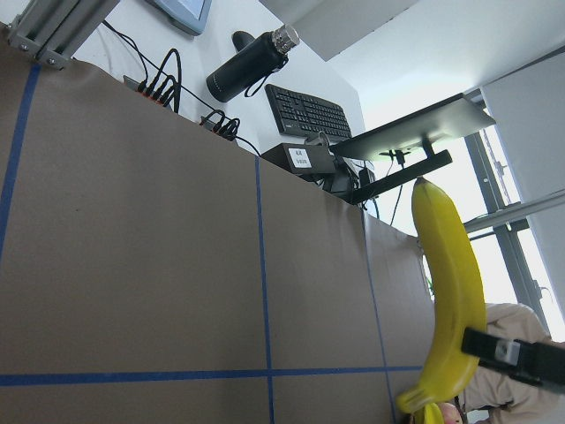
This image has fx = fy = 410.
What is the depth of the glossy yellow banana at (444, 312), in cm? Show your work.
Real size: about 17.9 cm
Edge pixels: (438, 401), (453, 203)
Size in pixels = sqrt((453 - 438)^2 + (401 - 203)^2) = 199 px
Distance = focal length * real size / size in pixels = 410 * 17.9 / 199 = 36.9 cm
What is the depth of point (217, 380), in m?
0.561
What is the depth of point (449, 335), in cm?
36.8
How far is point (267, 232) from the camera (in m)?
0.753
